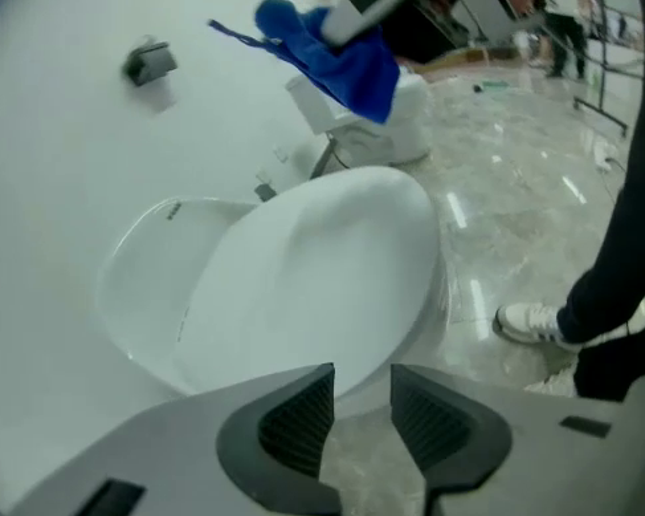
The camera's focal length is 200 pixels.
What is the distance between the camera and point (509, 313)?
Roughly 37.4 cm.
How far back from the lens is point (527, 328)?
31.8 cm or so.
Looking at this photo, is point (490, 193) or point (207, 141) farther from where the picture was taken?
Point (207, 141) is further.
Would you say point (224, 254) is behind point (180, 328), depth-wise, from the camera's view? Write 1 for yes and 0 for no.
1
Report the depth value at point (506, 309).
About 38.8 cm.
Point (207, 141) from point (506, 309), distance?
Around 124.3 cm.
